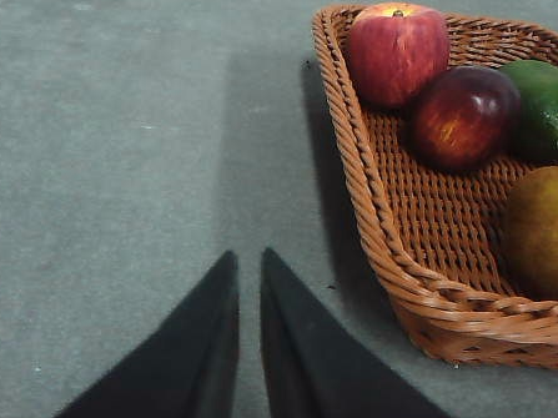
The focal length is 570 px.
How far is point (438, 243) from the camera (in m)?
0.292
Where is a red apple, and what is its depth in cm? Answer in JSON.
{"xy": [397, 48], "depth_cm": 36.2}
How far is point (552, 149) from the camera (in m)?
0.343
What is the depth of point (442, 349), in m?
0.229
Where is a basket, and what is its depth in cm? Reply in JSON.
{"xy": [428, 223], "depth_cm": 30.6}
